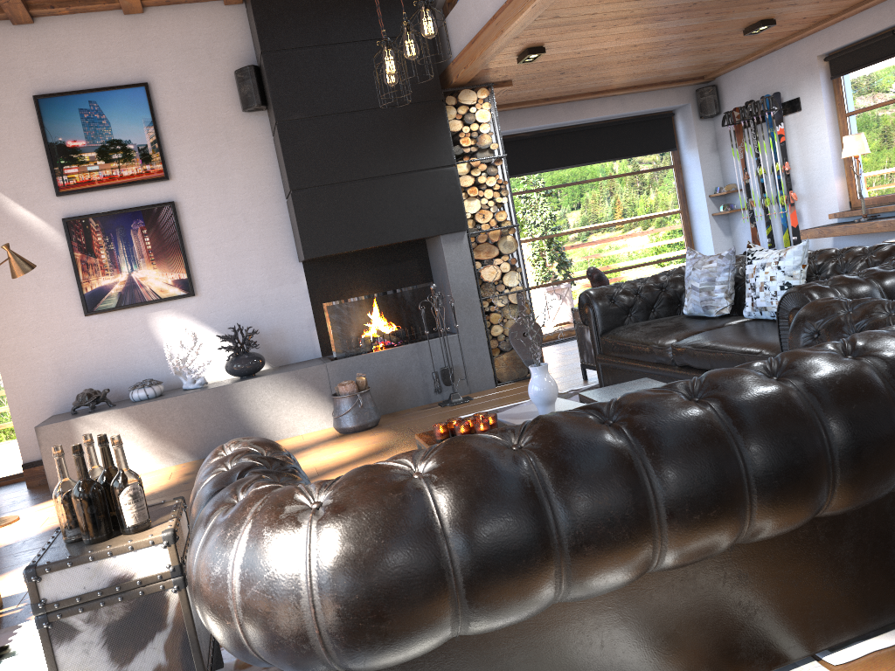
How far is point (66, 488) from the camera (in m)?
2.232
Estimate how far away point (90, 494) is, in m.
2.186
